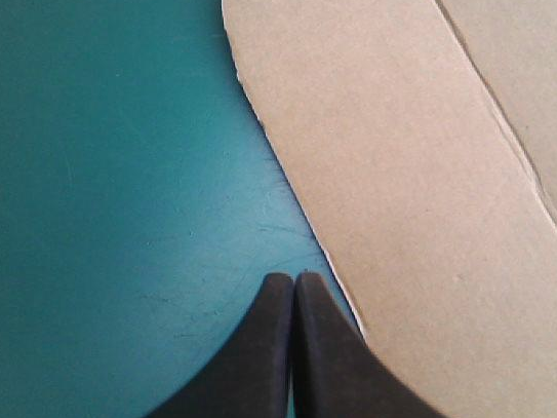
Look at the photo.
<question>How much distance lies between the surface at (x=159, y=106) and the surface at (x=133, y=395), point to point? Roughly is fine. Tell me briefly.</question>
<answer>About 5in apart.</answer>
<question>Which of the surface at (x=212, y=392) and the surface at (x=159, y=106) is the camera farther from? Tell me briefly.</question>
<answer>That's the surface at (x=159, y=106).</answer>
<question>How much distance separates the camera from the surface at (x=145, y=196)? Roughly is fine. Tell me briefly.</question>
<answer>10in from the camera.</answer>
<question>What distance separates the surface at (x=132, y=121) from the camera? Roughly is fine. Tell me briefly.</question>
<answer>Maybe 10in.</answer>
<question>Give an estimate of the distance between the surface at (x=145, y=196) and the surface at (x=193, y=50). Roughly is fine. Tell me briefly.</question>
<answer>Close to 3in.</answer>
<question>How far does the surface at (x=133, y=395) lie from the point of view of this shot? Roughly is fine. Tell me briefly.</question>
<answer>Somewhere near 10in.</answer>
